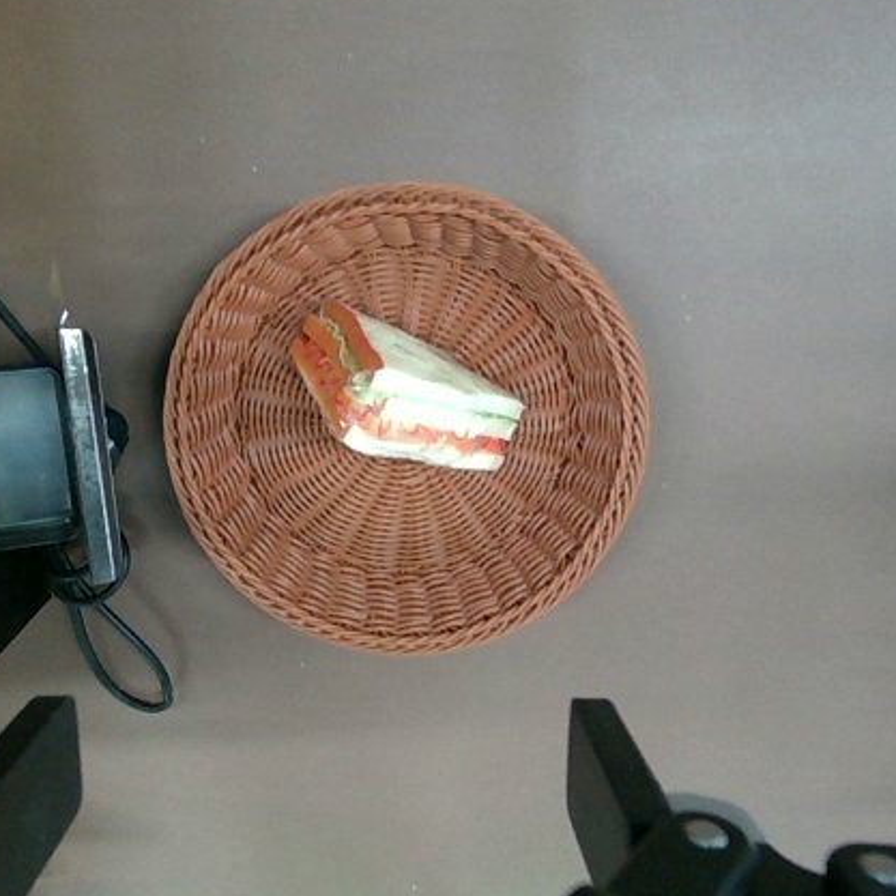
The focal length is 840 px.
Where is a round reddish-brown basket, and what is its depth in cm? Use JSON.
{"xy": [407, 564], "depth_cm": 57.1}
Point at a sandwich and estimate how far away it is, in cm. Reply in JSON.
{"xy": [407, 396], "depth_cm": 42.8}
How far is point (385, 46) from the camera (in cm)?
50.1
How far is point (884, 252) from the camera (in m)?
0.529
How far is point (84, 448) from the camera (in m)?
0.478
